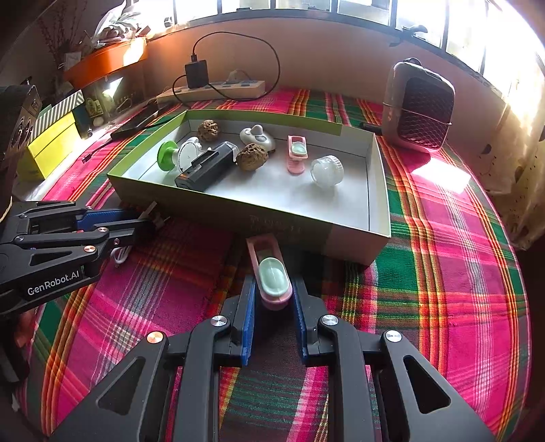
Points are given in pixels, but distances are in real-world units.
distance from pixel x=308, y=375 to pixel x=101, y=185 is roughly 11.6 inches
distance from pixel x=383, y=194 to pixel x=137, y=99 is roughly 26.3 inches
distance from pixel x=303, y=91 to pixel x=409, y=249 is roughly 17.0 inches
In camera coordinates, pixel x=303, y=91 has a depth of 16.1 inches.
